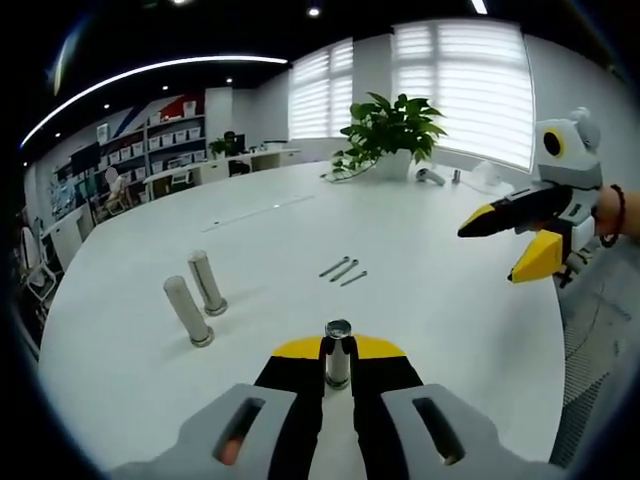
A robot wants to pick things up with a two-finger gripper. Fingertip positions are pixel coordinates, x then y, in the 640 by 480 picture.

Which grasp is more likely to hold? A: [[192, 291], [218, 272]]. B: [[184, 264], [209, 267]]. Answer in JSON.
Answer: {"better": "A", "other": "misses"}

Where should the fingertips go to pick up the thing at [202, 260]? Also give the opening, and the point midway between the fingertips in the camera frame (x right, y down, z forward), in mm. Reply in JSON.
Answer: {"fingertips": [[186, 289], [224, 274]], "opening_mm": 42, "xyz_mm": [-123, 36, 172]}

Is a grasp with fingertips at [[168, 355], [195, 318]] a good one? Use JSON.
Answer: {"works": false, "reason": "finger_hits_object"}

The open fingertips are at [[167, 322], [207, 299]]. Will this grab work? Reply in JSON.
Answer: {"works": true}

